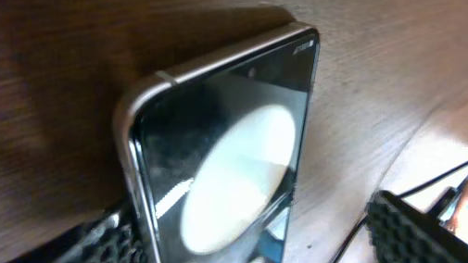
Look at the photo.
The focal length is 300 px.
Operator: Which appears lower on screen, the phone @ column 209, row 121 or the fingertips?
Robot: In the frame, the fingertips appear lower than the phone @ column 209, row 121.
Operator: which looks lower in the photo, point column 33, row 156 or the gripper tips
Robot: In the photo, the gripper tips appear lower than point column 33, row 156.
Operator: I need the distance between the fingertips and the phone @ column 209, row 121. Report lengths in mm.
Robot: About 37 mm straight-line.
